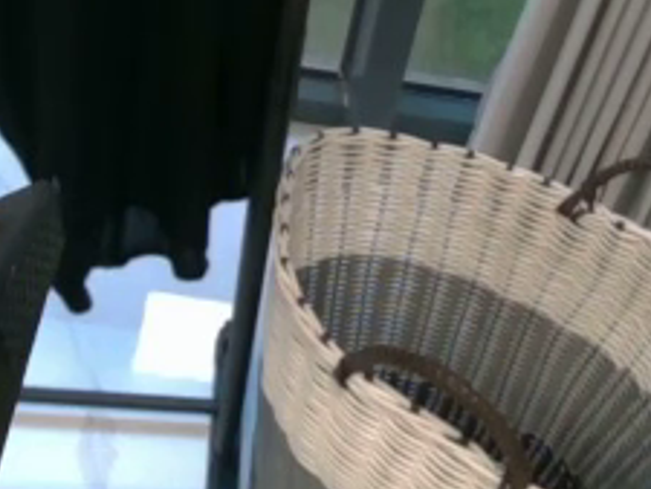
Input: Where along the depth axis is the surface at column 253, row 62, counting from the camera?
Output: Somewhere near 72.4 centimetres.
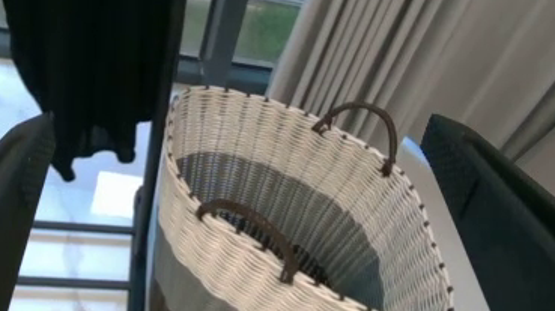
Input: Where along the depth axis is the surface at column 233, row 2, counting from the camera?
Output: Somewhere near 132.0 centimetres.
